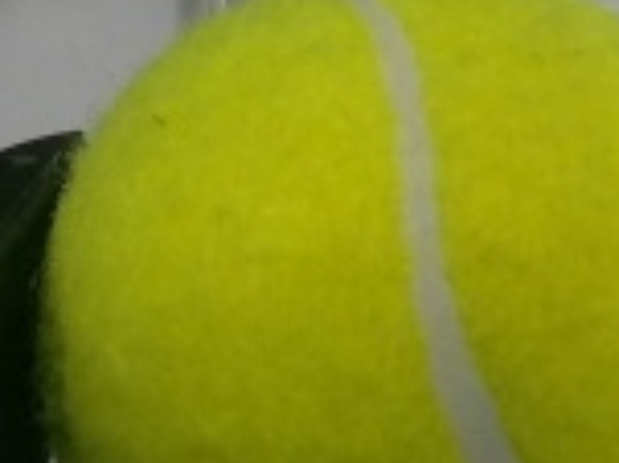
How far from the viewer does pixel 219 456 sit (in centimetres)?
6.8

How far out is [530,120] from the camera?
69mm

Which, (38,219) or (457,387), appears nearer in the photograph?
(457,387)

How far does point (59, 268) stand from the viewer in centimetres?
7.9

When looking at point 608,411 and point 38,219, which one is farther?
point 38,219

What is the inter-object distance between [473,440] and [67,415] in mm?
34

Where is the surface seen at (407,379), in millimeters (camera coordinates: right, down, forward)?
(7, 11, 65)

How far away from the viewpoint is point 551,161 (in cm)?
6.7

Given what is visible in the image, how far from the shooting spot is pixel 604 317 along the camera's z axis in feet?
0.215

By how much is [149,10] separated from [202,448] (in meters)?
0.201

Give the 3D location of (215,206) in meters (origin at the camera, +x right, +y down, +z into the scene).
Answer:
(-0.007, -0.002, 0.070)

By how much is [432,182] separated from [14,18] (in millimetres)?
219

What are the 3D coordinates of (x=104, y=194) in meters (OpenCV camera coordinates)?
(-0.017, -0.003, 0.076)

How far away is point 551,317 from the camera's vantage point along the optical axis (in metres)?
0.065

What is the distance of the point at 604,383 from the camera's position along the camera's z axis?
0.065 m

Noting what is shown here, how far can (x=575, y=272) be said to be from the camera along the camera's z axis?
66 millimetres

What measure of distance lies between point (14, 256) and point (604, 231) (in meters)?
0.050

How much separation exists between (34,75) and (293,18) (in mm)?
188

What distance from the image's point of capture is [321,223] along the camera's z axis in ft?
0.220
